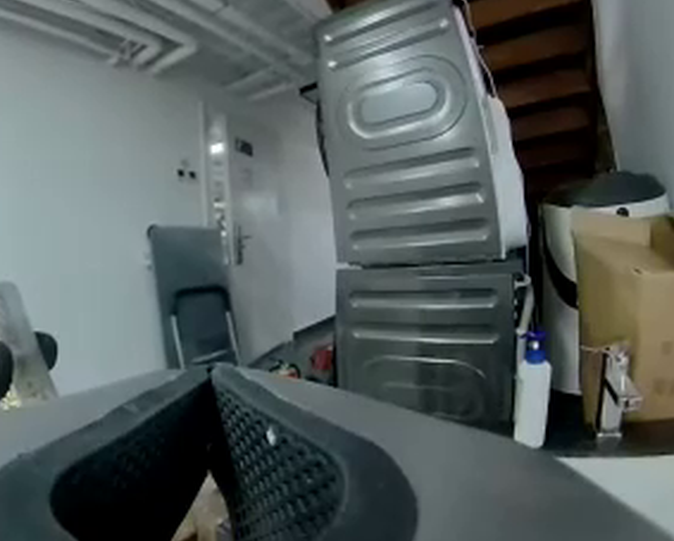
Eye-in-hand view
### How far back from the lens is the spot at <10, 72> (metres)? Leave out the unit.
1.12

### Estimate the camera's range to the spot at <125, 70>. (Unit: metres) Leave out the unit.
1.78

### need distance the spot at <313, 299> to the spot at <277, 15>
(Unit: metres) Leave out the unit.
2.59

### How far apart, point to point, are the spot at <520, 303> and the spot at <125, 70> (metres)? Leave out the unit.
2.39

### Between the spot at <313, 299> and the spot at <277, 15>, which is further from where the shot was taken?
spot at <313, 299>

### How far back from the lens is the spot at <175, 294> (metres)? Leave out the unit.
1.94

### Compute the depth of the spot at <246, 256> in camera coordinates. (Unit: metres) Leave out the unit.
2.71

